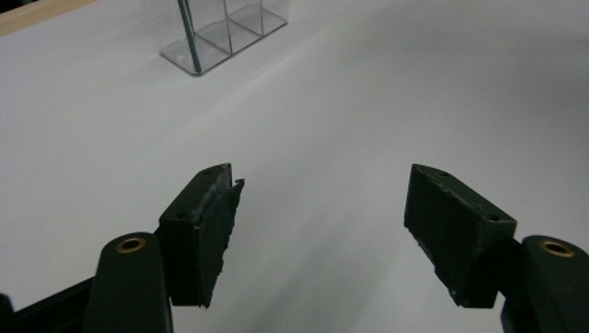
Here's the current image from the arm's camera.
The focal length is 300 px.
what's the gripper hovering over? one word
Tabletop
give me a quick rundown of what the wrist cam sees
Two open gripper jaws with rough inner edges are over a plain white surface, with nothing between them. A clear plastic holder with dividers stands near the top left, partly cut off, with a thin dark upright strip or rod at its near side. A bit of light wood-coloured edging shows in the top left corner.
quick q: the spot at [486, 196] farther from cam than the holder located at [222, 38]? Answer yes or no.
no
Checking: how far is the spot at [313, 257] from my camera right now in m? Round it.
roughly 0.18 meters
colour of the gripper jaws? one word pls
Black
